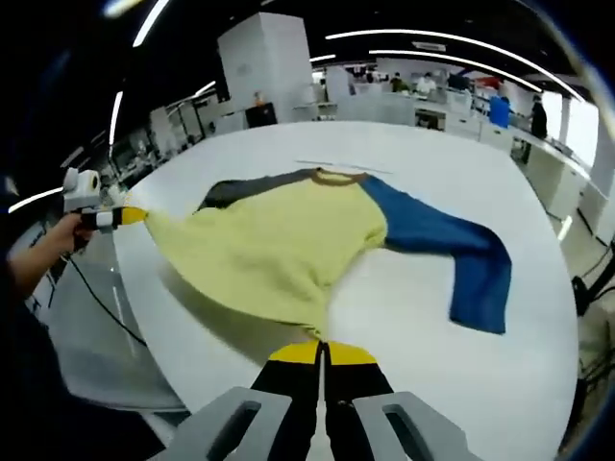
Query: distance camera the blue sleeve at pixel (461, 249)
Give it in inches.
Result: 9.6 in
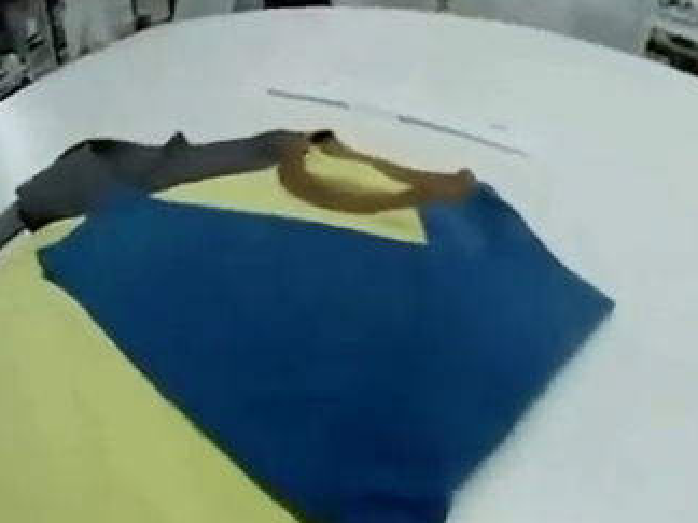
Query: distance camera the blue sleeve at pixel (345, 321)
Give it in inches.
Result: 7.5 in
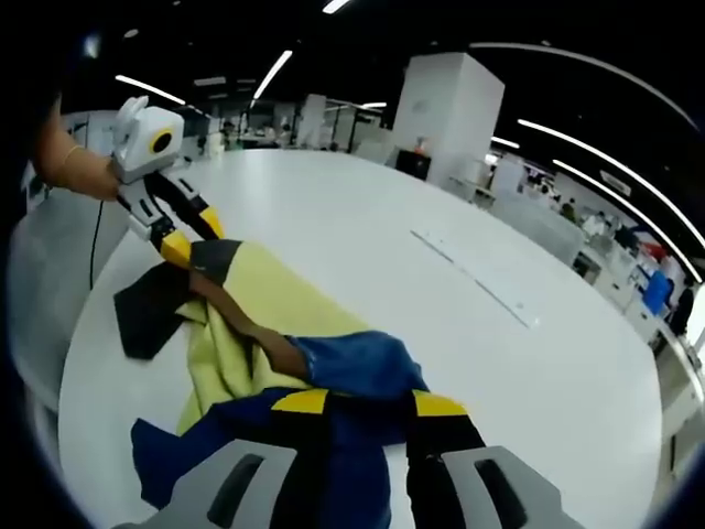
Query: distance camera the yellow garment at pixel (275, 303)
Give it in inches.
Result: 7.0 in
